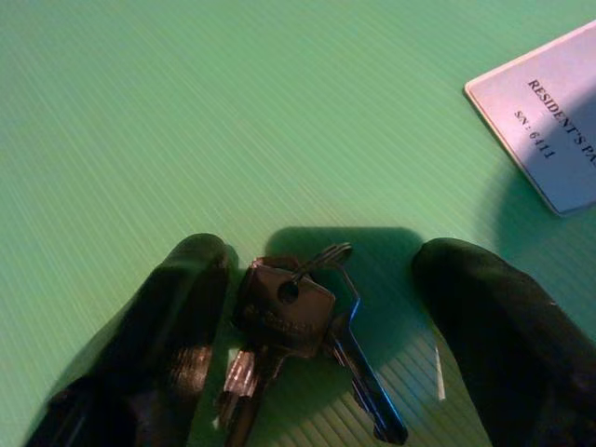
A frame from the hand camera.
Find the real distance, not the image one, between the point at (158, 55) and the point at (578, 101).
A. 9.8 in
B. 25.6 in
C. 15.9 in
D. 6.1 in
D
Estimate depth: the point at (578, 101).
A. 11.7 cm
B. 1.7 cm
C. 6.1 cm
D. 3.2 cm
A
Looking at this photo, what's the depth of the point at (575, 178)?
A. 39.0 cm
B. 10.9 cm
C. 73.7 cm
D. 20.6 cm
B
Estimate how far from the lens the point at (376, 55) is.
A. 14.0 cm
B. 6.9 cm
A
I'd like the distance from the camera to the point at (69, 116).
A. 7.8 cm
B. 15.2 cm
B
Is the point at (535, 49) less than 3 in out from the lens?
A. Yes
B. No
B
